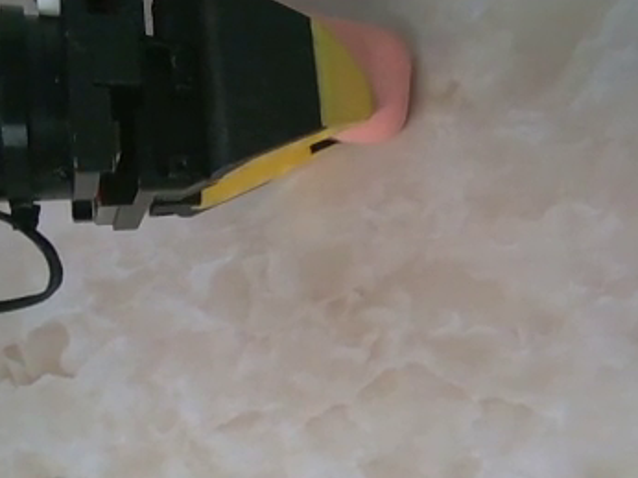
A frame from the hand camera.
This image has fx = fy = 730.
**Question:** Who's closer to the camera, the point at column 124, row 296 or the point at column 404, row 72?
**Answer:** the point at column 404, row 72

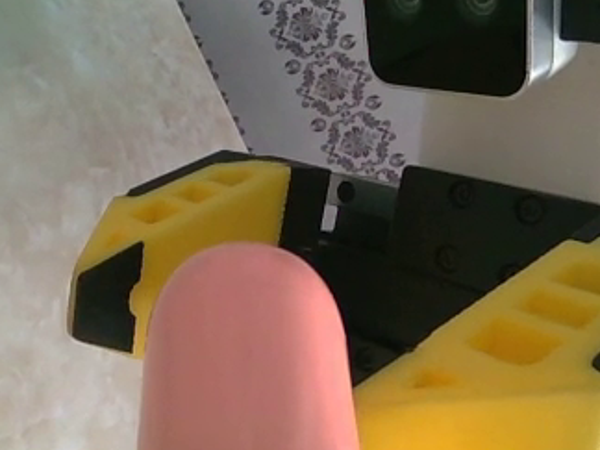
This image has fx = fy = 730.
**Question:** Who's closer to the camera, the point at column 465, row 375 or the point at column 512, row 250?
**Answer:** the point at column 465, row 375

